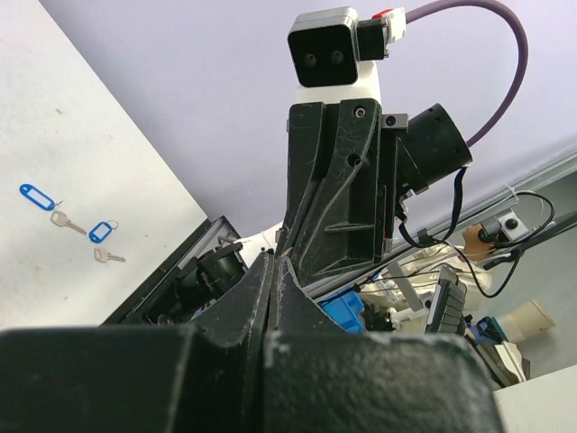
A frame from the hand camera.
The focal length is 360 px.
Q: How much further from the lens than the oblong blue-rimmed key tag at 36,196 is the spot at 275,53?
A: 25.1 cm.
Q: How far is it from the bench at 63,117 over to the spot at 275,53?
A: 42.4 cm.
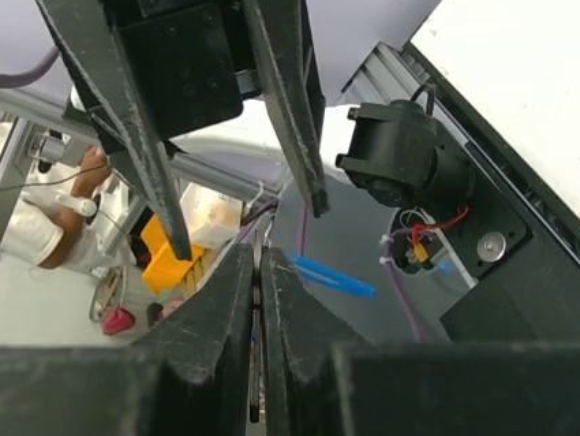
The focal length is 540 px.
Q: How much further from the lens than the spot at 311,67 is the spot at 318,253?
A: 51.7 cm.
Q: How far is it from the spot at 311,67 over to the spot at 247,309?
A: 13.4 cm.
